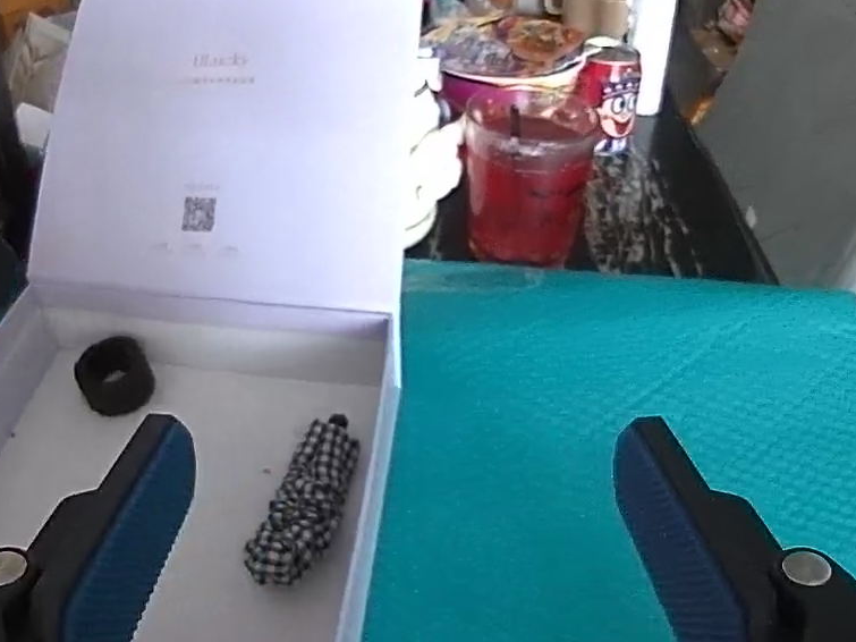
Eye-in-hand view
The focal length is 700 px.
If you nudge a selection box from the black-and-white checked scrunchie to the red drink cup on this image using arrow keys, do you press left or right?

Right

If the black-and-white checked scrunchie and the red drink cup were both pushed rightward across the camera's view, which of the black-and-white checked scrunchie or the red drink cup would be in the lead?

The red drink cup

